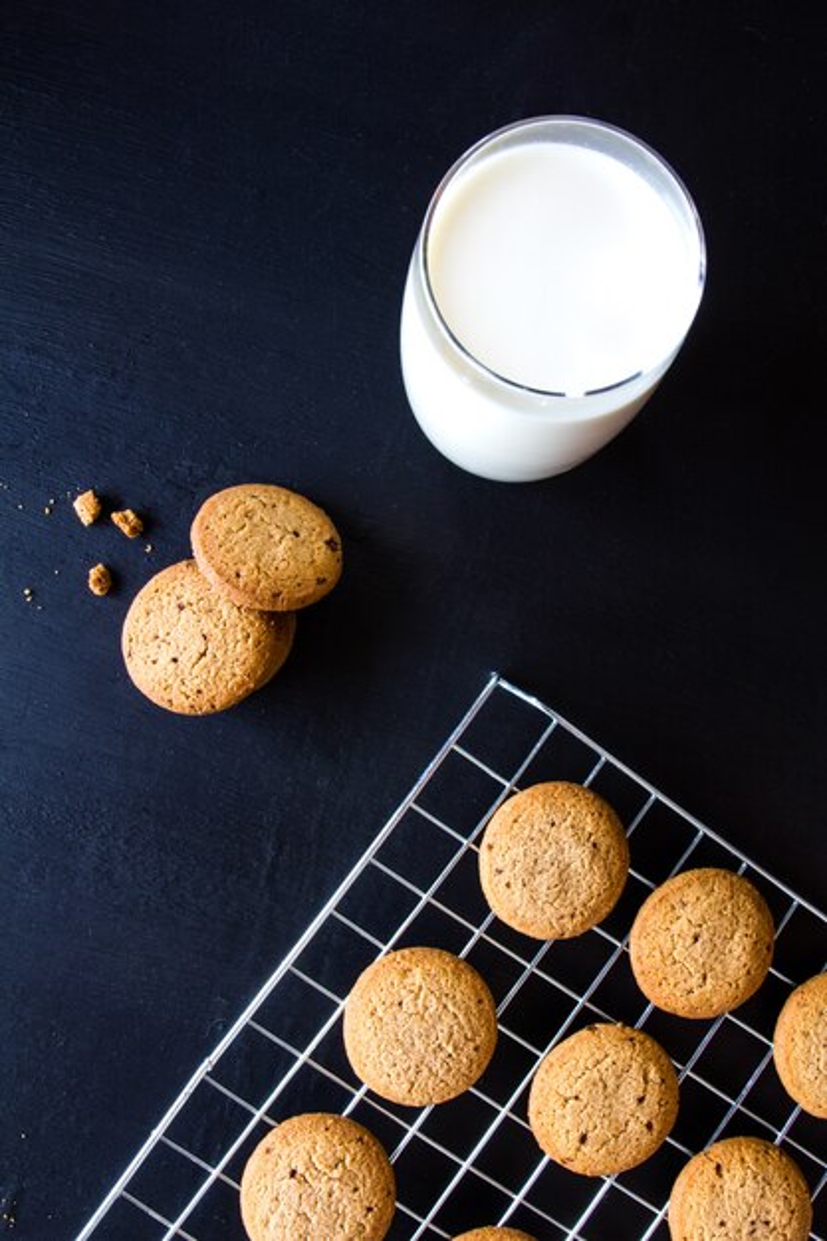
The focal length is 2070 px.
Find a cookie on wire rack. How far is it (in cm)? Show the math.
Pixel: (419, 1025)
Opposite edges: (409, 1105), (431, 948)
Size in pixels = sqrt((431 - 409)^2 + (1105 - 948)^2) = 159 px
True size ≈ 4.8 cm
Depth = focal length * true size / size in pixels = 2070 * 4.8 / 159 = 62.5 cm
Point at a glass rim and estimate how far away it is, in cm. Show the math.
Pixel: (467, 161)
Opposite edges: (478, 371), (617, 125)
Size in pixels = sqrt((617 - 478)^2 + (371 - 125)^2) = 283 px
True size ≈ 7.5 cm
Depth = focal length * true size / size in pixels = 2070 * 7.5 / 283 = 54.9 cm
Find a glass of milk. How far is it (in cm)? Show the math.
Pixel: (548, 296)
Opposite edges: (476, 470), (615, 129)
Size in pixels = sqrt((615 - 476)^2 + (470 - 129)^2) = 368 px
True size ≈ 10.0 cm
Depth = focal length * true size / size in pixels = 2070 * 10.0 / 368 = 56.2 cm
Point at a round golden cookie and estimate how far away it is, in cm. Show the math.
Pixel: (199, 643)
Opposite edges: (123, 625), (282, 663)
Size in pixels = sqrt((282 - 123)^2 + (663 - 625)^2) = 163 px
True size ≈ 5.0 cm
Depth = focal length * true size / size in pixels = 2070 * 5.0 / 163 = 63.5 cm
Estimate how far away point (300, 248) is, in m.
0.657
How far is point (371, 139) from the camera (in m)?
0.658
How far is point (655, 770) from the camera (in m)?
0.663
